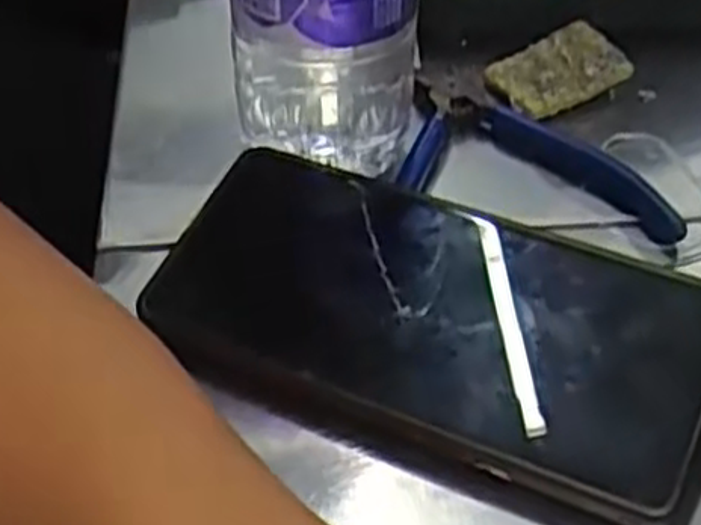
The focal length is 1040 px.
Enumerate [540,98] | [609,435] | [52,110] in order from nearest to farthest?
[609,435]
[540,98]
[52,110]

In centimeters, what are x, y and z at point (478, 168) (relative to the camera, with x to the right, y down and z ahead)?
(4.7, -3.5, 38.8)

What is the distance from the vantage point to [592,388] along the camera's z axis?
0.289 metres

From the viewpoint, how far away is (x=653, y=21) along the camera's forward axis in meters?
0.440

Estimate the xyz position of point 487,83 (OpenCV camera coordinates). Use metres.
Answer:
(0.054, -0.071, 0.410)

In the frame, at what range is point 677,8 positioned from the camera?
0.440m

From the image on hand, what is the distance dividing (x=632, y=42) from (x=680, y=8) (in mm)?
24

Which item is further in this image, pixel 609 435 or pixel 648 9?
pixel 648 9

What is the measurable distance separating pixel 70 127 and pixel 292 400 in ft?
1.949

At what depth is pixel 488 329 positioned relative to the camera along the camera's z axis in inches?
11.85

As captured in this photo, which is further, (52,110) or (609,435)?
(52,110)

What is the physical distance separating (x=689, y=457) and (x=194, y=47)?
0.497 m

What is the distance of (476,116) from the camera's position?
0.397 m

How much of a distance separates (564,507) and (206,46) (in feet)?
1.586

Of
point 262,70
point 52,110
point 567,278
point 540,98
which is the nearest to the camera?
point 567,278

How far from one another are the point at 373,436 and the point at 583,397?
0.059 m

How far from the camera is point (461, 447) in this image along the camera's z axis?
279mm

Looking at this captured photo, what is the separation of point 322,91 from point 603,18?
156 mm

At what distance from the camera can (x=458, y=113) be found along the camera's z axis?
394 millimetres

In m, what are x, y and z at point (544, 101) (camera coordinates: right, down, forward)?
(0.074, -0.062, 0.401)

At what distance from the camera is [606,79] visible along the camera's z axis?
408 millimetres

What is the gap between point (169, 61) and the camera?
705 mm

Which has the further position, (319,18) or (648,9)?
(648,9)
